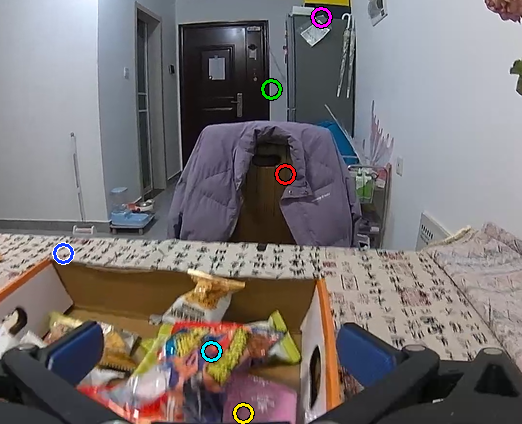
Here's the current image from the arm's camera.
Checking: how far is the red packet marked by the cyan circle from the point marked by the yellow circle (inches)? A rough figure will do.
2
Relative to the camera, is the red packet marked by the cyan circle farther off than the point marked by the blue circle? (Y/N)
N.
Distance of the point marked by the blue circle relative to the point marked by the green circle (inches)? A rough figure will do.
170
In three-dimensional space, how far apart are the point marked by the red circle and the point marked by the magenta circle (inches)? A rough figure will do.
86
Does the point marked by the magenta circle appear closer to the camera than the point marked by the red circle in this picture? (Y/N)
N.
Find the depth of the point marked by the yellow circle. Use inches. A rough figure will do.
9
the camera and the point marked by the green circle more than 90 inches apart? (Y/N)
Y.
